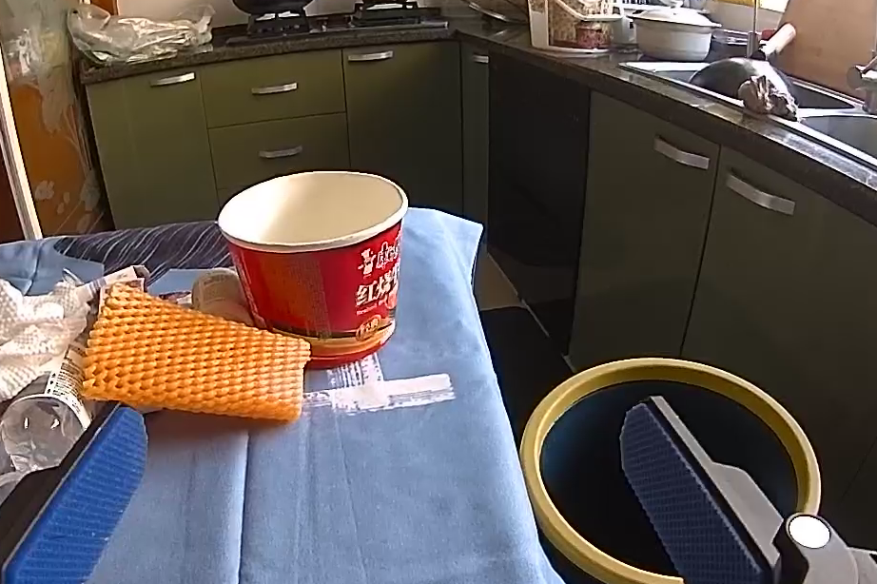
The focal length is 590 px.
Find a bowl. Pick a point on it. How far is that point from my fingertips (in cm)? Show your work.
Where the fingertips would meet: pixel (379, 410), depth ≈ 12.9 cm
Bowl: pixel (320, 263), depth ≈ 36.6 cm
Forward = object depth − fingertip depth = 36.6 − 12.9 = 23.7 cm
Right of the fingertips ≈ -3.5 cm
Down from the fingertips ≈ -2.7 cm
Straight-line distance = √(forward² + right² + down²) = √(23.7² + (-3.5)² + (-2.7)²) = 24.1 cm
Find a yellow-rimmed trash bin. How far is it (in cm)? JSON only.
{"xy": [591, 485], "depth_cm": 46.8}
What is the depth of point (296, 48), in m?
1.812
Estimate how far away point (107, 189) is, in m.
1.910
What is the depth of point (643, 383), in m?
0.453
